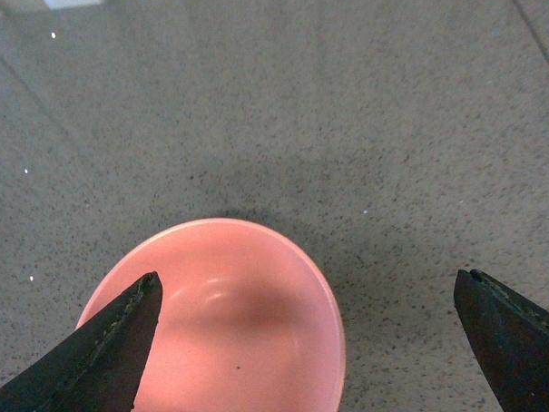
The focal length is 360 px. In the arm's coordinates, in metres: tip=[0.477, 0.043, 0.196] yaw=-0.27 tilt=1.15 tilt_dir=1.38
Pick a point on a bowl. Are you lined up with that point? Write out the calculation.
Bowl: pixel (213, 340)
Going straight down, the gripper lands at: (319, 371)
Gap right in the image ~ -0.066 m
Gap up in the image ~ 0.020 m
Image right, in the arm's axes = (cos(yaw), sin(yaw)) = (cos(-0.27), sin(-0.27)) = (0.964, -0.267)
Image up, in the arm's axes = (-sin(yaw), cos(yaw)) = (0.267, 0.964)
Move = gap right * image right + gap up * image up = -0.066 * (0.964, -0.267) + 0.020 * (0.267, 0.964) = (-0.058, 0.037) m
Target = tip + move = (0.477, 0.043) + (-0.058, 0.037) = (0.419, 0.080) m
Length of the move = sqrt((-0.058)**2 + 0.037**2) = 0.069 m
Lined up (within 0.02 m)? 0.069 >= 0.02, so no
